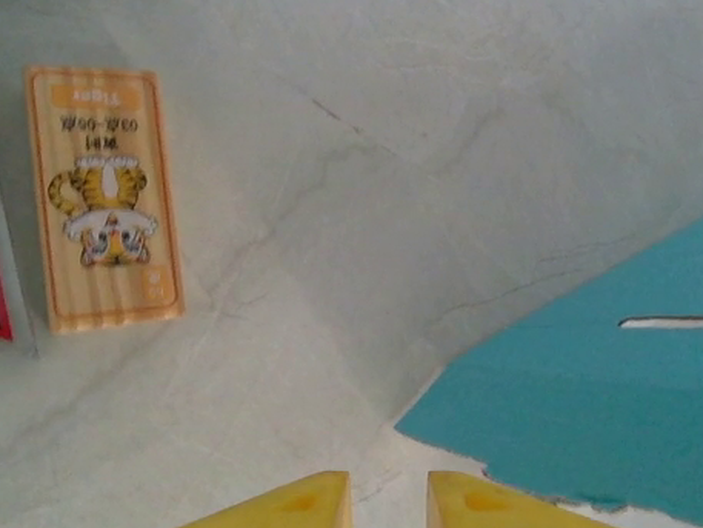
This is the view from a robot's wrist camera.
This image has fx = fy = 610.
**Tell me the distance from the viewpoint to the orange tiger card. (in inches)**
5.4 inches

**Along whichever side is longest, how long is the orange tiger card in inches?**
2.3 inches

